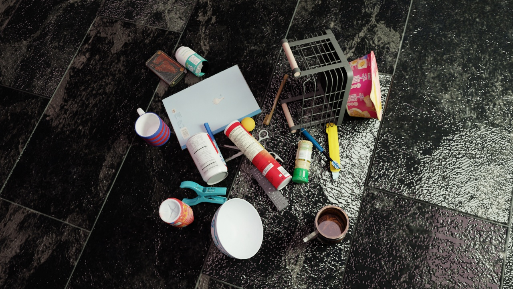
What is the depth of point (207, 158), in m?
0.96
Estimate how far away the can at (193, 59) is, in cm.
111.7
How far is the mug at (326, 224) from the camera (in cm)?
86.5
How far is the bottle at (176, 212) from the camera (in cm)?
91.3
